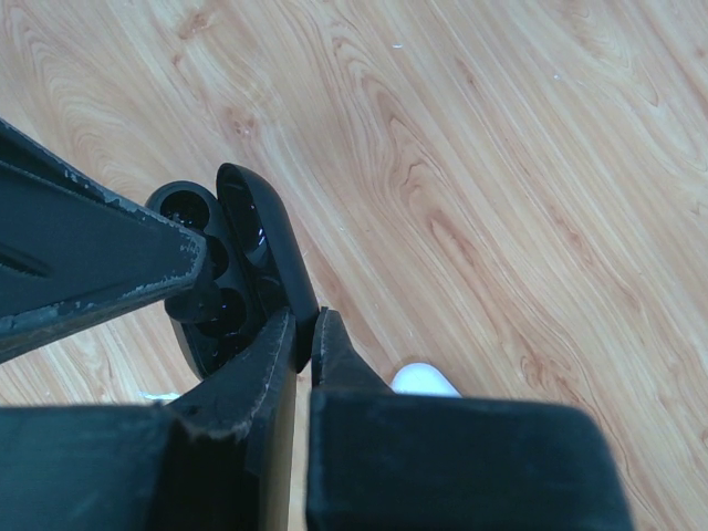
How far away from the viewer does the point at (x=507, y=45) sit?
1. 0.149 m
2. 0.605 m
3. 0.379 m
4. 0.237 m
3. 0.379 m
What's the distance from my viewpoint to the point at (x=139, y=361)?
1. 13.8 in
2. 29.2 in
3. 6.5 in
1. 13.8 in
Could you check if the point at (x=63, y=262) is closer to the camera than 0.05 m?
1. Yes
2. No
2. No
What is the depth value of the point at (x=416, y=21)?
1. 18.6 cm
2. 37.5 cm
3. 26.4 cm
2. 37.5 cm
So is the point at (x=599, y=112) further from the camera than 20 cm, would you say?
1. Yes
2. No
1. Yes
